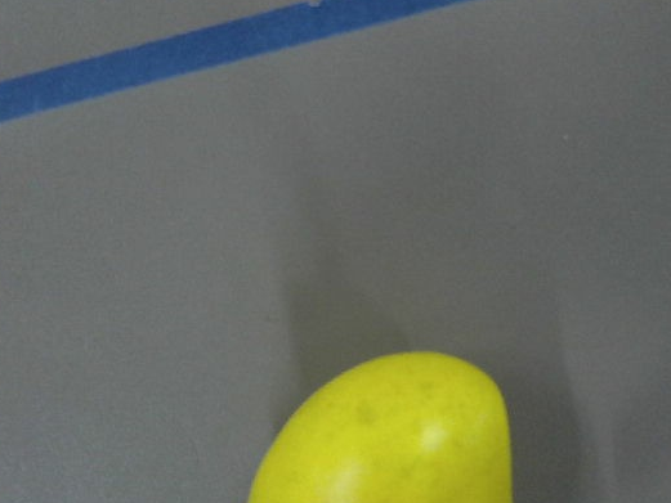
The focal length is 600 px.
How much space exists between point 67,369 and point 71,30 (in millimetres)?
89

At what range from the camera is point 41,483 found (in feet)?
0.56

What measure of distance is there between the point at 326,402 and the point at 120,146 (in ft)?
0.28

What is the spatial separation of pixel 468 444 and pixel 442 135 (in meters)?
0.08

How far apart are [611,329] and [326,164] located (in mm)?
87

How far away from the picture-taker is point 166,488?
16.8 cm

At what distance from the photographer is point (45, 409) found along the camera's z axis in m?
0.17

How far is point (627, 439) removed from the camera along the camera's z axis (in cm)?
16.1

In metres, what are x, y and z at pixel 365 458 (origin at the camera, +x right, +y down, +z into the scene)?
(0.006, 0.042, 0.121)

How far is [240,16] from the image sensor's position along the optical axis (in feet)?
0.49

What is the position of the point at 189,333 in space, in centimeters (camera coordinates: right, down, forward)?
(-3.9, 2.2, 16.2)

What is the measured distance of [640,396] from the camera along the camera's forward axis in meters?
0.16

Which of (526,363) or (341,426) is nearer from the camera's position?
(341,426)

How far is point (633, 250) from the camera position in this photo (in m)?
0.15

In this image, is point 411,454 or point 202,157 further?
point 202,157

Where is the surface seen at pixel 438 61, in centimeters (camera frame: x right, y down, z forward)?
(2.6, -4.8, 15.0)

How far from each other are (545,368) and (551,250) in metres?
0.03

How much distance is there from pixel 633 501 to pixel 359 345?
0.287ft

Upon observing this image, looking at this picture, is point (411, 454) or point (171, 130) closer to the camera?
point (411, 454)

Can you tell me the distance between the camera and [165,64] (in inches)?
6.03

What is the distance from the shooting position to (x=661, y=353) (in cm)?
15.7
